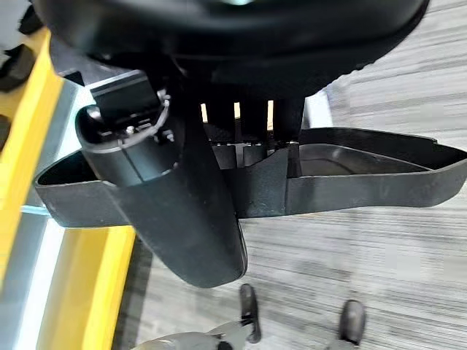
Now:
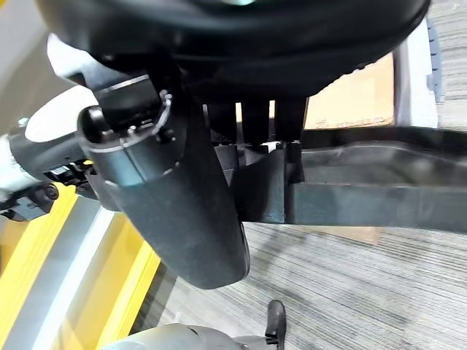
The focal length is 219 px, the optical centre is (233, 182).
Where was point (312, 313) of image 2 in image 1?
[277, 286]
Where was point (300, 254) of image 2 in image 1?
[258, 238]
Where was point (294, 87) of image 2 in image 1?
on the gripper
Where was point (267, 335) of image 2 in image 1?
[242, 317]
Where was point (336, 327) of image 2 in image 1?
[298, 293]
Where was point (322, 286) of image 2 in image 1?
[281, 261]
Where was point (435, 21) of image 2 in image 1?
hidden
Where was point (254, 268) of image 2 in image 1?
hidden
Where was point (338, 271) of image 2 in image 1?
[292, 245]
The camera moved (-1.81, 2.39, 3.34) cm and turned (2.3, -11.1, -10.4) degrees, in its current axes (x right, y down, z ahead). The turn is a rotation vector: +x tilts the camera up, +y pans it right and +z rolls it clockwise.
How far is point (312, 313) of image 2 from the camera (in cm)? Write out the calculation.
Same point in image 1: (277, 286)
Lens distortion: small
Corrected for the turn = (277, 286) rotated by (-2.3, 11.1, 10.4) degrees = (302, 314)
Shift in x = 302 - 312 = -10 px
Pixels from centre = 302 - 233 = 69 px
Depth = (focal length * move right - pixels from centre * move ahead) / shift = (219 * (-1.81) - 69 * 3.34) / (-10) = (-396.39 - 230.46) / (-10) = -626.85 / (-10) = 62.7 cm
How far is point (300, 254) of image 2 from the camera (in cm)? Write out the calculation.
Same point in image 1: (258, 238)
Lens distortion: small
Corrected for the turn = (258, 238) rotated by (-2.3, 11.1, 10.4) degrees = (291, 258)
Shift in x = 291 - 300 = -9 px, too small to triangulate
Depth by eye: about 72.8 cm
